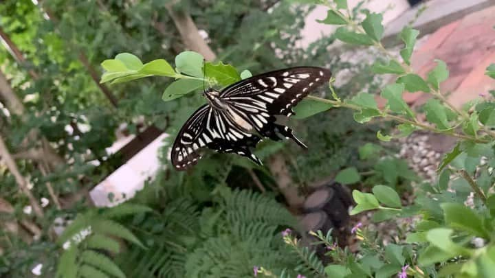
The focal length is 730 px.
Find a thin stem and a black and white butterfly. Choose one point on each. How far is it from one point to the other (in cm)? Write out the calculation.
Thin stem: at (399, 119), depth ≈ 32.3 cm
Black and white butterfly: at (246, 114), depth ≈ 37.3 cm
Offset across the image ≈ 6.8 cm
Depth offset = 37.3 - 32.3 = 5.0 cm
Straight-line distance = √(offset across the image² + depth offset²) = √(6.8² + 5.0²) = 8.4 cm
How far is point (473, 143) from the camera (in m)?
0.314
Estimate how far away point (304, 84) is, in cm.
33.9
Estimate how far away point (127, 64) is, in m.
0.311
